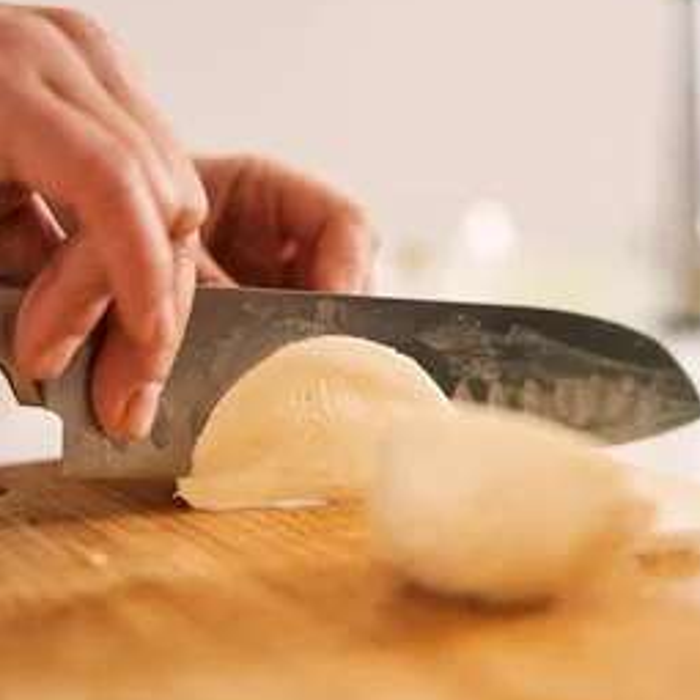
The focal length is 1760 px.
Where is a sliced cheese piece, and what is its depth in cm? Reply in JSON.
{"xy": [500, 506], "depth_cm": 38.1}
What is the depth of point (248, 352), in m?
0.486
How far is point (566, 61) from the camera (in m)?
1.246
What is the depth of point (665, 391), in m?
0.530
